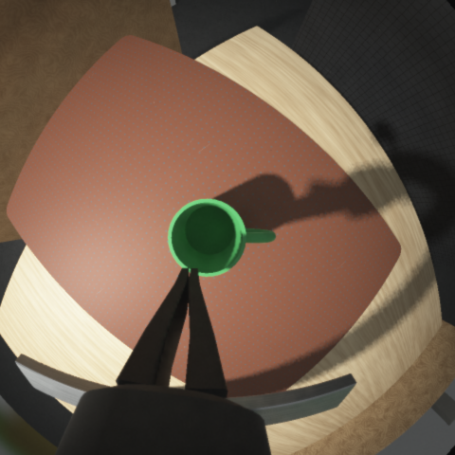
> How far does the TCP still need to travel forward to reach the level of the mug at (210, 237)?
4.6 inches
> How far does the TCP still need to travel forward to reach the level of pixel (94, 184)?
5.5 inches
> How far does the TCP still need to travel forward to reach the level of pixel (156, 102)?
6.1 inches
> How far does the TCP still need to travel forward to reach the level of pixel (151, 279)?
4.5 inches
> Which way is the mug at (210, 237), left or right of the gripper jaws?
right
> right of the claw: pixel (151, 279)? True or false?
false
